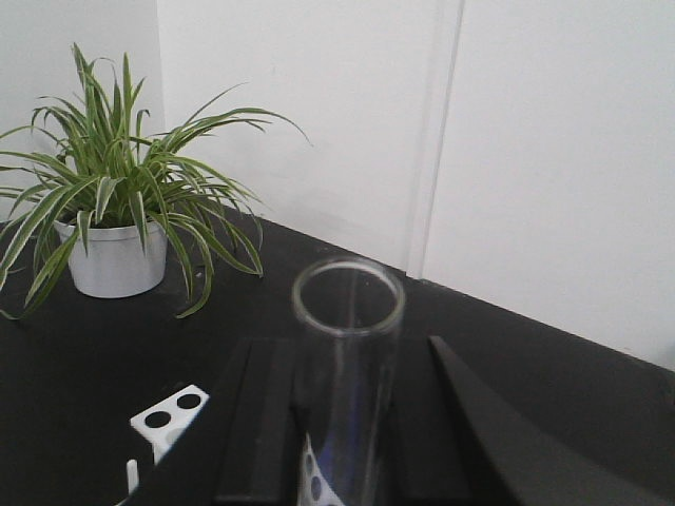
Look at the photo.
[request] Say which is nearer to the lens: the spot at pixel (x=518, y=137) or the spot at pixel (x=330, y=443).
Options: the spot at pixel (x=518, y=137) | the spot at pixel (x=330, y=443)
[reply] the spot at pixel (x=330, y=443)
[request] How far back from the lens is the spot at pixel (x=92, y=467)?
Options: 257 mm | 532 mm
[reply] 532 mm
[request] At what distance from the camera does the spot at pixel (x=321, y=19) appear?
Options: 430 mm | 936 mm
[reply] 936 mm
